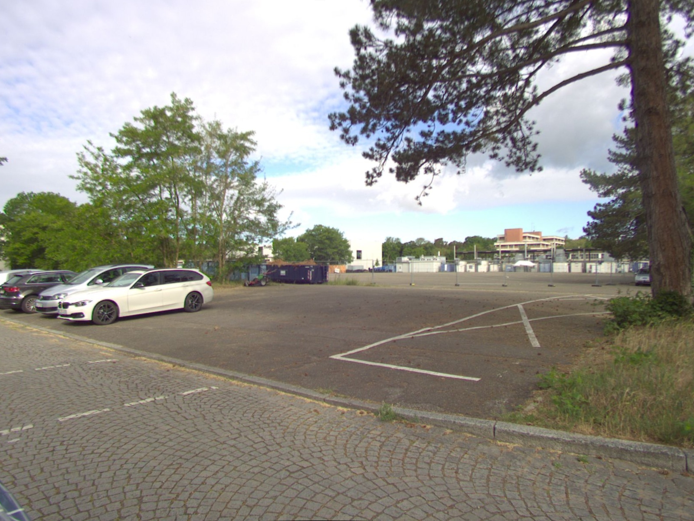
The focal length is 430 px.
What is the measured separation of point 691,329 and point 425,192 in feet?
22.5

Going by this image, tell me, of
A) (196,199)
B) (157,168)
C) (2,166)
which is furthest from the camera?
(2,166)

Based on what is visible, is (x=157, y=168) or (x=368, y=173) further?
(x=157, y=168)

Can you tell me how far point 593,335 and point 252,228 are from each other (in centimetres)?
1910

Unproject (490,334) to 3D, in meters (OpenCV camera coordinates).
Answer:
(2.86, 1.43, 8.82)

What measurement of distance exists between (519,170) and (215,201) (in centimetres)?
1676

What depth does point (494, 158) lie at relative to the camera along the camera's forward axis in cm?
1471

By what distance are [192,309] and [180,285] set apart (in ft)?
2.91

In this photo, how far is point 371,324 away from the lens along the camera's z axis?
34.7 feet

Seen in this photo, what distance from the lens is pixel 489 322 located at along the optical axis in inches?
419

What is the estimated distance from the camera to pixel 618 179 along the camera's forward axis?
140 feet

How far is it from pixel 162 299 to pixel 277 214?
14.2m

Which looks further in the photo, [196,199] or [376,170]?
[196,199]

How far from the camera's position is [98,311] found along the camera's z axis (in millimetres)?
11255

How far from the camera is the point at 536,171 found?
1553 cm

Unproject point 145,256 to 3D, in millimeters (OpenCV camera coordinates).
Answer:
(-9879, -181, 20627)

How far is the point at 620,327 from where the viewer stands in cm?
863

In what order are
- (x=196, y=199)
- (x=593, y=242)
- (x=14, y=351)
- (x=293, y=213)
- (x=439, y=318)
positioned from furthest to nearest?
(x=593, y=242), (x=293, y=213), (x=196, y=199), (x=439, y=318), (x=14, y=351)

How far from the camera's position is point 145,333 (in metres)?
9.89

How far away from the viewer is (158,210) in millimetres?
20125

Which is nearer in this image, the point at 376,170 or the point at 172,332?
the point at 172,332

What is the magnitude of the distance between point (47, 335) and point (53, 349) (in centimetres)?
287

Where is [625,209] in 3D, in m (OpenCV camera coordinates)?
(23.62, -4.22, 38.30)
